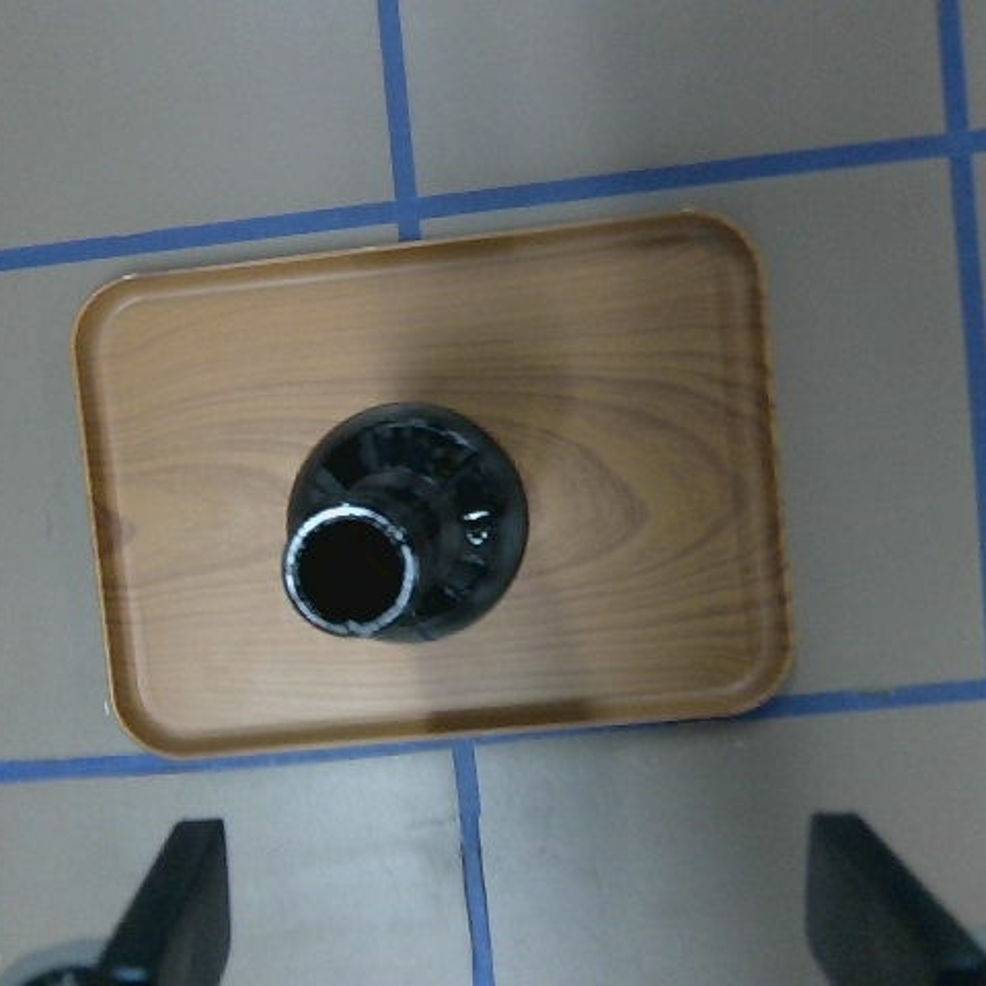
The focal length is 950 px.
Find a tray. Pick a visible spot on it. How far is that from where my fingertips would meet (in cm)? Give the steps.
Where the fingertips would meet: at (510, 837), depth ≈ 16.0 cm
Tray: at (607, 348), depth ≈ 42.7 cm
Ahead = object depth - fingertip depth = 42.7 - 16.0 = 26.7 cm
Right of the fingertips ≈ 6.3 cm
Down from the fingertips ≈ -12.3 cm
Straight-line distance = sqrt(ahead^2 + right^2 + down^2) = sqrt(26.7^2 + 6.3^2 + (-12.3)^2) = 30.1 cm
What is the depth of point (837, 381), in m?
0.423
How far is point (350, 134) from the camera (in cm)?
43.0
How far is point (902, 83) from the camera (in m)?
0.415
